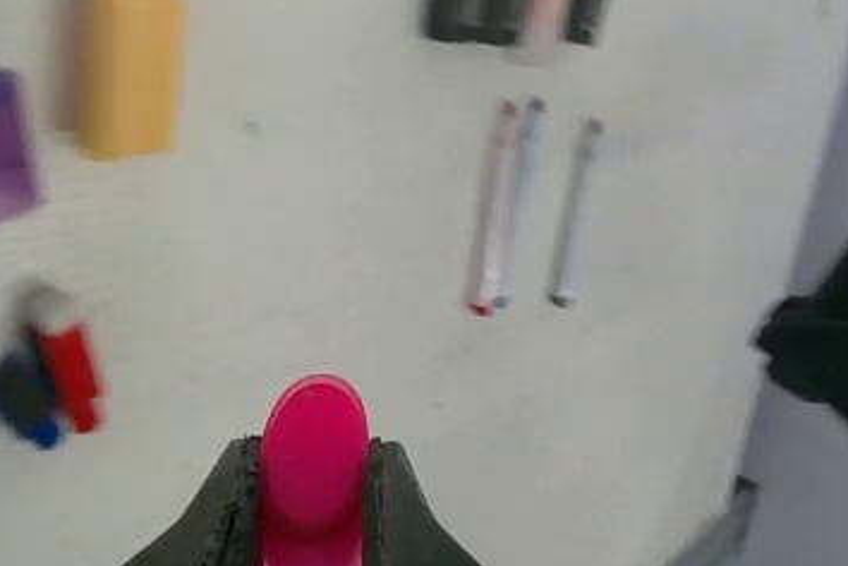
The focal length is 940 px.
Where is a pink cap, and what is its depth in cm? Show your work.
Pixel: (317, 440)
Edges: (316, 375), (316, 536)
Span in pixels = 536 − 375 = 161 px
True span ≈ 2.3 cm
Depth = focal length × true span / span in pixels = 940 × 2.3 / 161 = 13.4 cm
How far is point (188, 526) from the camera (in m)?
0.104
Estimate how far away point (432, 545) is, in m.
0.098
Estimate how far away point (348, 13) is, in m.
0.286
